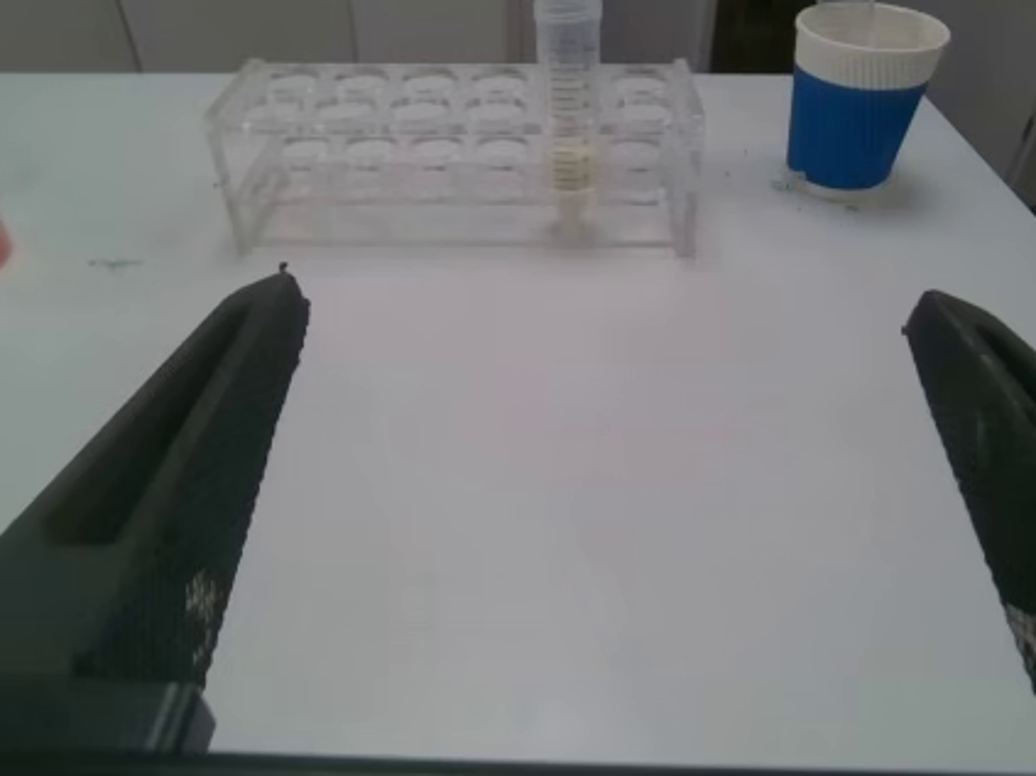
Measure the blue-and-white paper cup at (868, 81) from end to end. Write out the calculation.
Physical size ~ 10.4 cm
Edges: (861, 195), (874, 4)
Apparent size = sqrt((874 - 861)**2 + (195 - 4)**2) = 191 px
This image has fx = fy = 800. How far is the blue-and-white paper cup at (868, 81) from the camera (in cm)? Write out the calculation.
Depth = focal length * physical size / apparent size = 800 * 10.4 / 191 = 43.6 cm
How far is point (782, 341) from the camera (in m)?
0.361
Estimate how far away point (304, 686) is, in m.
0.239
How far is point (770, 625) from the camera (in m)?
0.253
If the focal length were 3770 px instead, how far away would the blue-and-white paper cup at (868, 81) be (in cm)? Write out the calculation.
Depth = focal length * physical size / apparent size = 3770 * 10.4 / 191 = 205.3 cm
